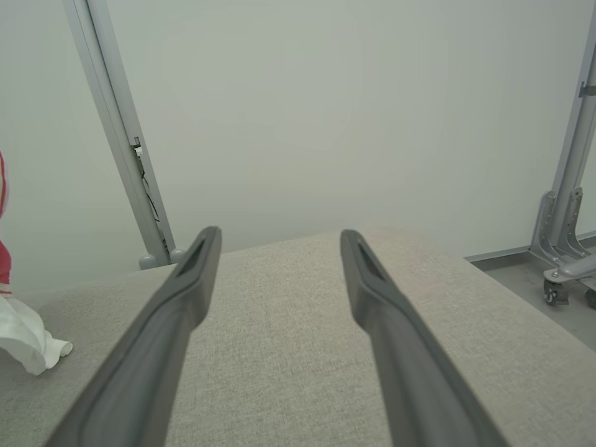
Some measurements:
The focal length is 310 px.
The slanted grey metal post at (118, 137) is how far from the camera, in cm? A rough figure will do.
about 57 centimetres

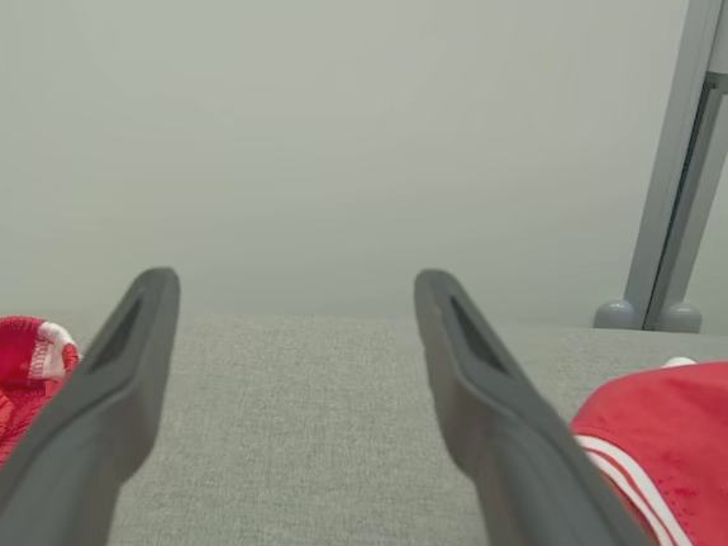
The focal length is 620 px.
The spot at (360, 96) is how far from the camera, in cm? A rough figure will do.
about 63 centimetres

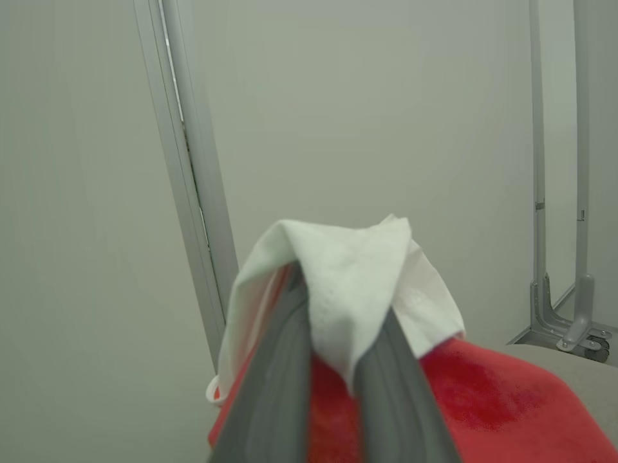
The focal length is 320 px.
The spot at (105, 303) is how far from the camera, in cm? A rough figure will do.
about 43 centimetres

